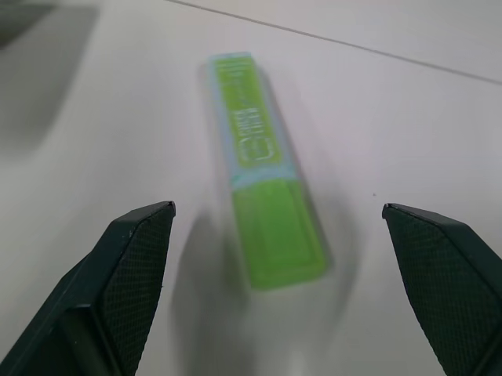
Query: Compared to 1 centimetre, is the light green highlighter wider? Answer in JSON.
Result: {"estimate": true}
Query: How far does the light green highlighter lie from the point of view of this shot? [centimetres] Answer in JSON.
Result: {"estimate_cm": 10.3}
